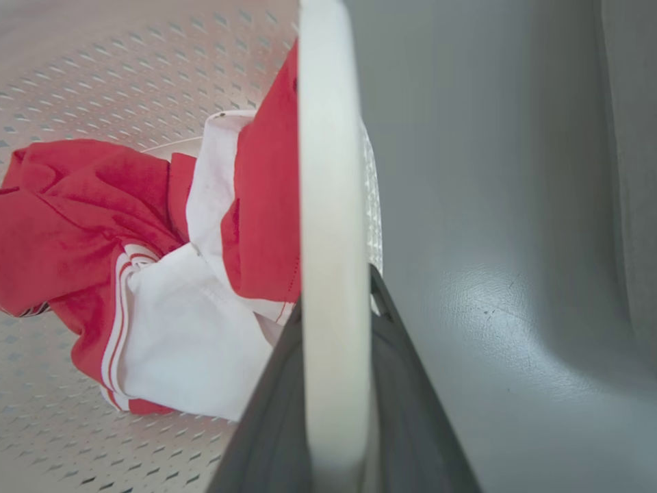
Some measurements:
Of pixel (532, 242) and pixel (564, 35), the more remote from the camera is pixel (532, 242).
Depth-wise, pixel (451, 367) exceeds pixel (530, 94) by 8 centimeters.
The camera's distance to pixel (485, 377) comes out to 32 centimeters.
